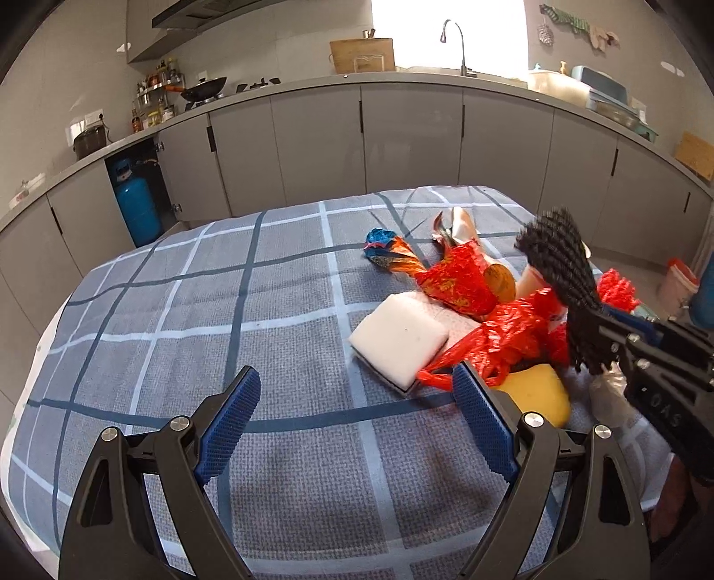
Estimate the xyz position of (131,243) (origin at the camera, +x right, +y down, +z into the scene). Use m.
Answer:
(-1.253, -0.278, 1.166)

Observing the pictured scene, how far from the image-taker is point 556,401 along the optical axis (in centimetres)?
13.9

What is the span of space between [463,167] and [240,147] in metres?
1.089

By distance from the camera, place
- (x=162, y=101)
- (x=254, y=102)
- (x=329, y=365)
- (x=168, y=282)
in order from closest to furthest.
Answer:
(x=329, y=365), (x=168, y=282), (x=254, y=102), (x=162, y=101)

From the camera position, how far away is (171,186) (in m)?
1.395

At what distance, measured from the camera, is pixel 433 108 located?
2.991 ft

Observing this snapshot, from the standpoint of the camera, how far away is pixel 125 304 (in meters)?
0.282

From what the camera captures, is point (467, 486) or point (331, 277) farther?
point (331, 277)

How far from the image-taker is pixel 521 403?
0.472 ft

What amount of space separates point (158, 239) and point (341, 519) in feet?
6.136

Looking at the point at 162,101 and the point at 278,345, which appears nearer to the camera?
the point at 278,345

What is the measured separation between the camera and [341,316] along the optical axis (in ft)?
0.820

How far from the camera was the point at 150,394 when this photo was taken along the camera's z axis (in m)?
0.188

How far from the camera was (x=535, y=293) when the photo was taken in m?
0.198

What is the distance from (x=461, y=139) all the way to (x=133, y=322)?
4.018 feet

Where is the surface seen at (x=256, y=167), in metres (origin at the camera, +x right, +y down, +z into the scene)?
(-0.497, -0.640, 1.251)

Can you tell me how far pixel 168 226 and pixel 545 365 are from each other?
2.040 m

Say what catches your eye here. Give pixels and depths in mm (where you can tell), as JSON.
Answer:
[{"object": "yellow sponge", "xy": [542, 391], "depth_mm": 147}, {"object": "blue gas cylinder", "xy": [134, 205], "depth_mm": 1215}, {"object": "red-rimmed bucket", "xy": [678, 281]}, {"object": "blue-orange wrapper", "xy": [388, 254], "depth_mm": 279}, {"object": "white sponge", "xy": [400, 341], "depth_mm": 187}, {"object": "blue checked tablecloth", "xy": [268, 312], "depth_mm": 264}]
